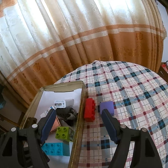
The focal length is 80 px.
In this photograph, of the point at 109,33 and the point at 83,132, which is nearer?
the point at 83,132

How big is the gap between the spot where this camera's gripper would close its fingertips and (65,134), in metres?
0.073

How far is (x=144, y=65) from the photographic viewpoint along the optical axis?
24.06 inches

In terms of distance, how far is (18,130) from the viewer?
2.09 inches

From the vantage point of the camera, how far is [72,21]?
1.283 feet

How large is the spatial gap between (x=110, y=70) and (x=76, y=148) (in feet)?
1.032

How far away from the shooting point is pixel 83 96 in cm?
22.6

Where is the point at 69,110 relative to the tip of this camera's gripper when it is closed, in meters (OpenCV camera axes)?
(-0.027, 0.020, 0.057)

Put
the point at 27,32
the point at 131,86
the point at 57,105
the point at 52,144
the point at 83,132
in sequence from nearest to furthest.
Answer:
the point at 52,144 → the point at 83,132 → the point at 57,105 → the point at 131,86 → the point at 27,32

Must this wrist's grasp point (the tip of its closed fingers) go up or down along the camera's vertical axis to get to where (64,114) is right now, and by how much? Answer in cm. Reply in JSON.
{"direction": "down", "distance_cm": 3.1}

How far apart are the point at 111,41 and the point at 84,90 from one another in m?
0.460

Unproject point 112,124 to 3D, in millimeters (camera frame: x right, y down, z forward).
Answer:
(31, 43, 74)

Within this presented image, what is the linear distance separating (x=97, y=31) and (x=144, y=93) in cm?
43.7

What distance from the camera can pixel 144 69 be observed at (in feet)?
0.888

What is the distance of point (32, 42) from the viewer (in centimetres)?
52.1

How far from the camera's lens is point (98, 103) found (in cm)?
24.1

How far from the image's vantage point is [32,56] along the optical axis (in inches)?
21.84

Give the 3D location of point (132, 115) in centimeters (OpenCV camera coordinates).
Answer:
(13.2, 8.1, 17.4)

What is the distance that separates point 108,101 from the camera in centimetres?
21.3

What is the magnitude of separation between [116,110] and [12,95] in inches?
52.24

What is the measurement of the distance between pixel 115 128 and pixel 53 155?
0.144 m

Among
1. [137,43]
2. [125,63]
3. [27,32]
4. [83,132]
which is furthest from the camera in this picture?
[137,43]

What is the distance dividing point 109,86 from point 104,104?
9.2 centimetres

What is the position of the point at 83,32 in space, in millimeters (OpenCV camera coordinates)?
(6, -338, 435)

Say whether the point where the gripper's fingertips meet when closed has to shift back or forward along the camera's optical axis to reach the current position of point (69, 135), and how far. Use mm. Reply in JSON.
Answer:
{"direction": "forward", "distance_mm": 23}

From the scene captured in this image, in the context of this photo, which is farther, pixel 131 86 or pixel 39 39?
pixel 39 39
